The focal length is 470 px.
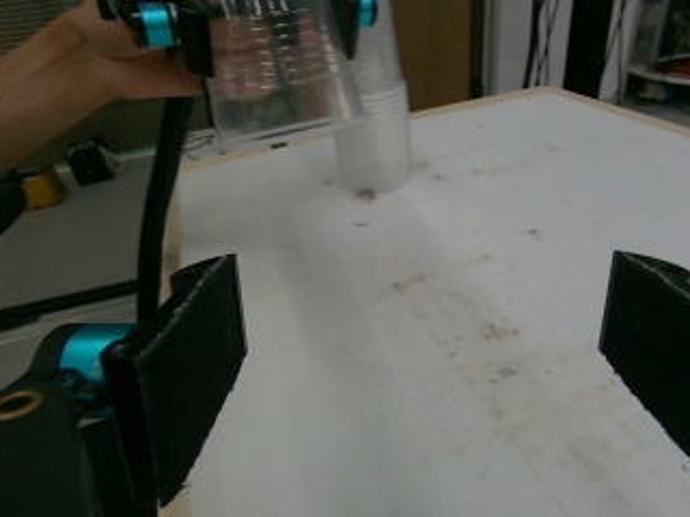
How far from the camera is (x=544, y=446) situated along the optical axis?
0.664ft

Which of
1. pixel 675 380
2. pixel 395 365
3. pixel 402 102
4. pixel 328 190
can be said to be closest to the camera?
pixel 675 380

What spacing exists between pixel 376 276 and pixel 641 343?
245 mm

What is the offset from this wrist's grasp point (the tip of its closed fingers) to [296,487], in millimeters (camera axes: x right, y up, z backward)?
(-36, -94, -94)

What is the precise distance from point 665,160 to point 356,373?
1.205 ft

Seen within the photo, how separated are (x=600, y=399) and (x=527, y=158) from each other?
0.980 feet

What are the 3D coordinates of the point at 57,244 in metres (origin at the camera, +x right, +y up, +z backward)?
(-1.182, 0.058, -1.994)

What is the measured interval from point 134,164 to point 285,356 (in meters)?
2.762

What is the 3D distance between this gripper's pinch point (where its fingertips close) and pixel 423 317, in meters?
0.178

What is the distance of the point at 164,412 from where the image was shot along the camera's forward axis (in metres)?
0.069

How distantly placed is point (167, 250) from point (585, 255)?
0.322 metres

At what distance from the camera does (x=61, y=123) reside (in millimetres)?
316

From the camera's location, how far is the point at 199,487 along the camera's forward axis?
21.2 centimetres

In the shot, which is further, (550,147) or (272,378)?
(550,147)

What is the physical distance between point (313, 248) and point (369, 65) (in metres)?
0.154

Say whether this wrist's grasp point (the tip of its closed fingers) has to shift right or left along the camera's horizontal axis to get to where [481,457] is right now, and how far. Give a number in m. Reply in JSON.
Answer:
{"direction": "right", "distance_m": 0.045}

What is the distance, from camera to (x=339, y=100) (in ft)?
0.614

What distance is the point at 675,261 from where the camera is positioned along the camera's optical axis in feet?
0.967

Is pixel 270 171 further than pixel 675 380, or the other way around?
pixel 270 171

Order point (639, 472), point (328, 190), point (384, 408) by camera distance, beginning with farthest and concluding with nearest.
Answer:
point (328, 190) → point (384, 408) → point (639, 472)

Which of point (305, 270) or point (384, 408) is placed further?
point (305, 270)

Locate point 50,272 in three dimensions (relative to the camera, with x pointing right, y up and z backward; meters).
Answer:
(-1.089, -0.052, -1.798)

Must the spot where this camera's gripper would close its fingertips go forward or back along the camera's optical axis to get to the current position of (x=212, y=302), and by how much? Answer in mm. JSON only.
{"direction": "back", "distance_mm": 22}

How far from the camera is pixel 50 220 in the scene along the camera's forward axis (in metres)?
2.194

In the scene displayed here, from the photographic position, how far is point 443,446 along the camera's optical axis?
211mm

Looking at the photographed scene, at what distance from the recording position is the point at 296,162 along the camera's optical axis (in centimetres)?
52.5

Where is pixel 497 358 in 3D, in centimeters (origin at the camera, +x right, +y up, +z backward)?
(8.2, -5.4, -24.9)
